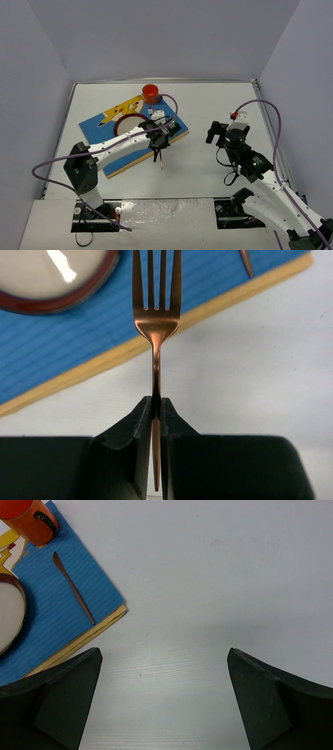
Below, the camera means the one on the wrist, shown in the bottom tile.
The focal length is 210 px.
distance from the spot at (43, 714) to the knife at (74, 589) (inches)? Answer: Best guess: 14.8 inches.
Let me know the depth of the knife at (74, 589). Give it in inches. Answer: 16.3 inches from the camera.
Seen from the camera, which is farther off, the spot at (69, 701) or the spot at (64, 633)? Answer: The farther one is the spot at (64, 633).
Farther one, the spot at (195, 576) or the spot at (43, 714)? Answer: Looks like the spot at (195, 576).
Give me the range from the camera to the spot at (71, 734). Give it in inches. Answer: Estimated at 4.1 inches.
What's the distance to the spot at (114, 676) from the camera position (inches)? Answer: Roughly 13.9 inches.
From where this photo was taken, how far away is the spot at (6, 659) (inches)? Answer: Maybe 15.4 inches.
